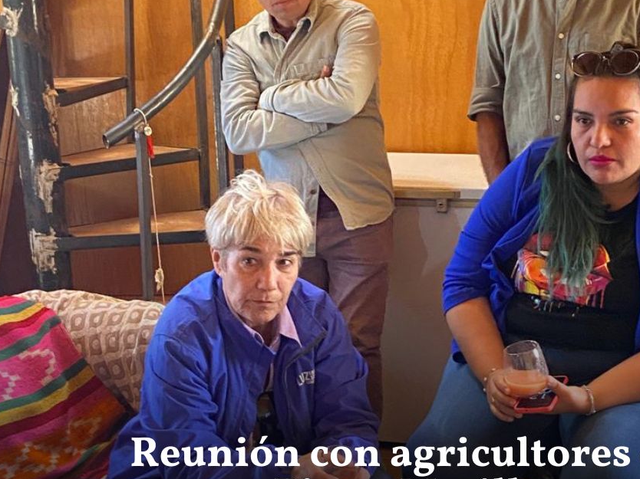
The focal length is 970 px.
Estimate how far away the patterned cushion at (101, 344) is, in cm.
176.4
